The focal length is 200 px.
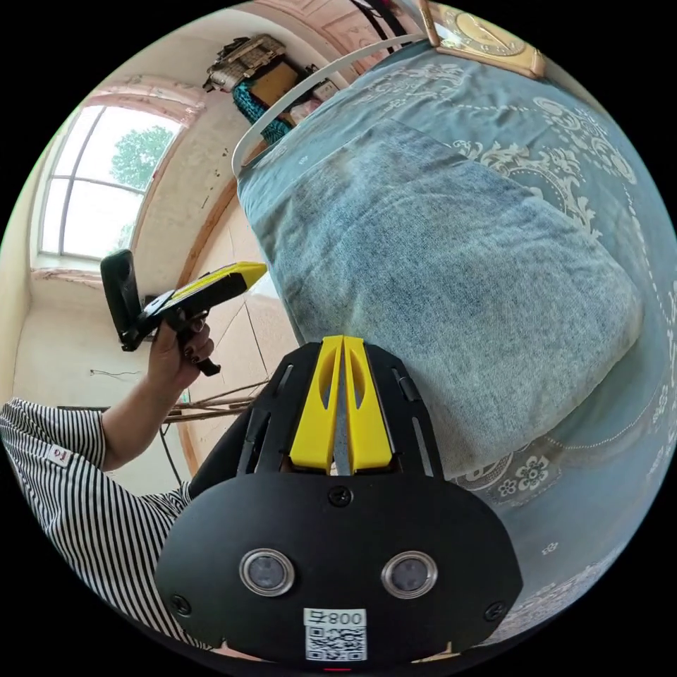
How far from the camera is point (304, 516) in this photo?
0.129ft

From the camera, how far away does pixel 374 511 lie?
41 millimetres

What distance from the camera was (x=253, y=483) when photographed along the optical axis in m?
0.045
